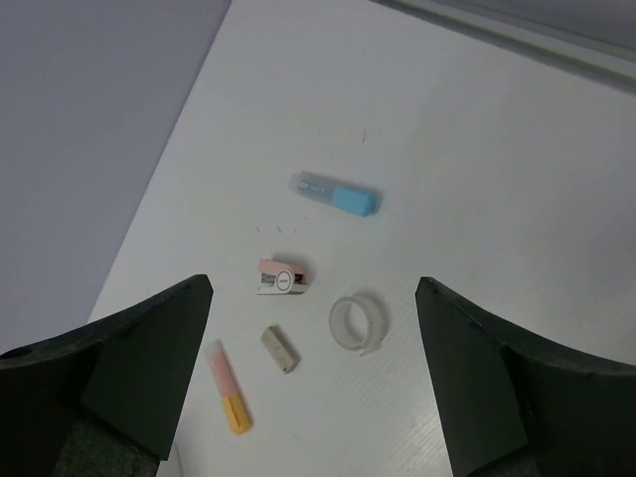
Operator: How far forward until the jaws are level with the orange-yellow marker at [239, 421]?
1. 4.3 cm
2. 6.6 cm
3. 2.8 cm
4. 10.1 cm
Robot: 1
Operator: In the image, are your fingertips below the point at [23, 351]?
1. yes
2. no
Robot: 2
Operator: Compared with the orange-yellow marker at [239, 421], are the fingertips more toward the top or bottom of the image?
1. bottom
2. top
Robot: 2
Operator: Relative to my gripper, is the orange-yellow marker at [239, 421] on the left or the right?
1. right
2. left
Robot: 2
